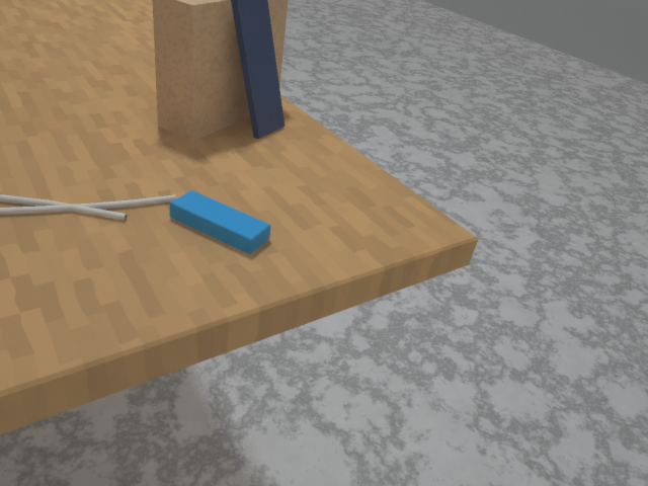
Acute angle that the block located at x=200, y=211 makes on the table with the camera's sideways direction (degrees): 29 deg
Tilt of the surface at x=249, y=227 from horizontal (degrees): 0 deg
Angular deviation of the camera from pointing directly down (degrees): 55 deg
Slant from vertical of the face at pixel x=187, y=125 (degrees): 0 deg
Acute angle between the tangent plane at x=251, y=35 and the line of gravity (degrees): 16 deg
